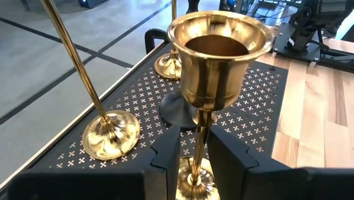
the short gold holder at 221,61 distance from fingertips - 55 millimetres
